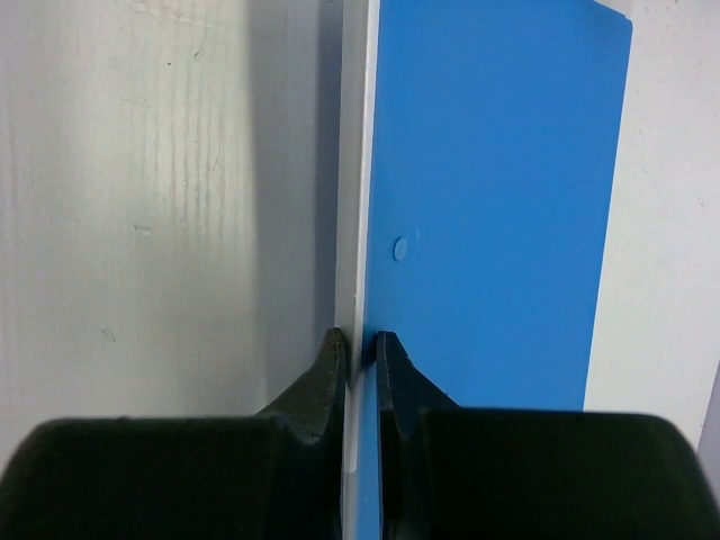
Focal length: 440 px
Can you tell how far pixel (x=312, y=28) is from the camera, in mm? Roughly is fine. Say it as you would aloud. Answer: one hundred sixty-eight millimetres
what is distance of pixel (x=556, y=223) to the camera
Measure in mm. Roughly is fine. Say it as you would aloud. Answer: two hundred eight millimetres
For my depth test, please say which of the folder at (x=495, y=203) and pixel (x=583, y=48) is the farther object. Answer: pixel (x=583, y=48)
